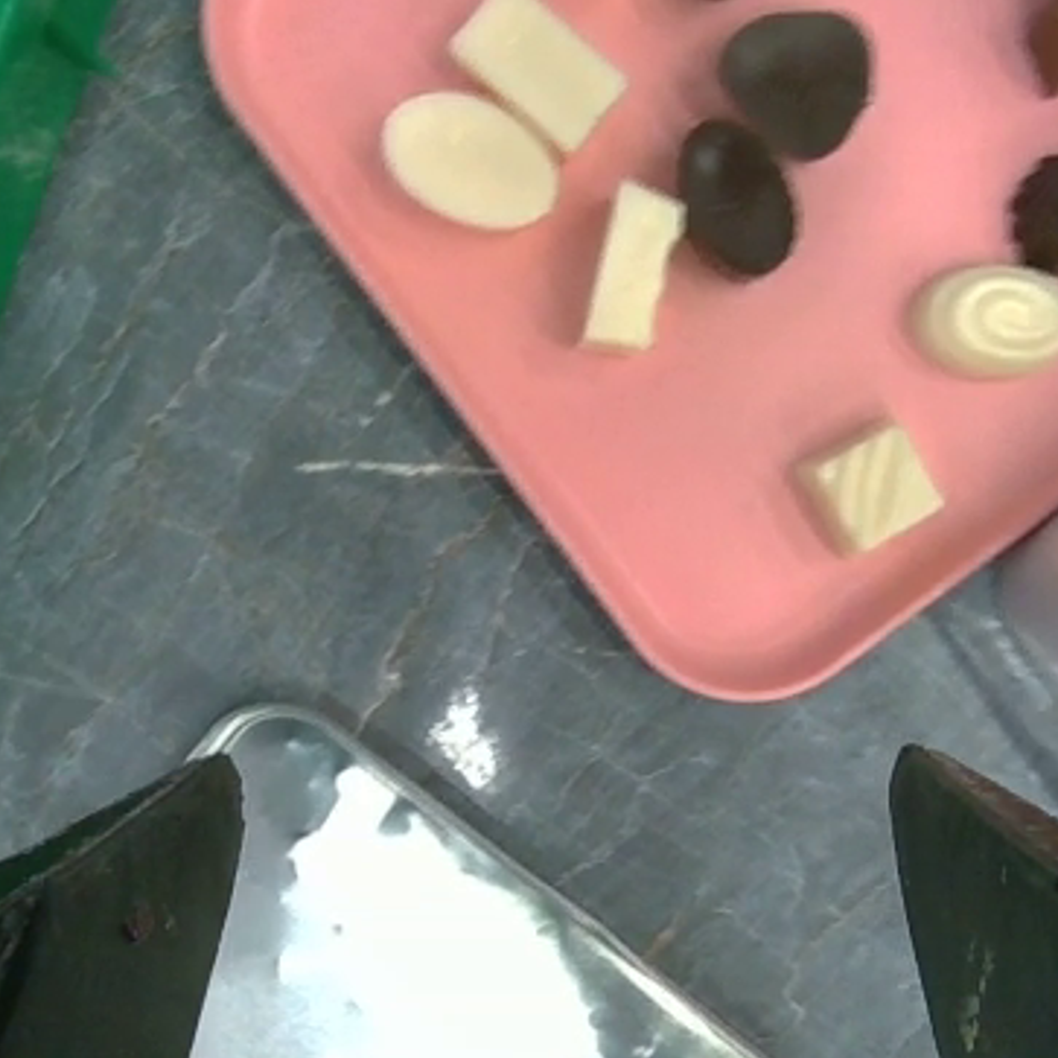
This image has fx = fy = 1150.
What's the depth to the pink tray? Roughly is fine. Around 0.28 metres.
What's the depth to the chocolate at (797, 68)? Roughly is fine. Around 0.25 metres.
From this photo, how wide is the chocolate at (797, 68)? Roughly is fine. Around 0.03 metres.
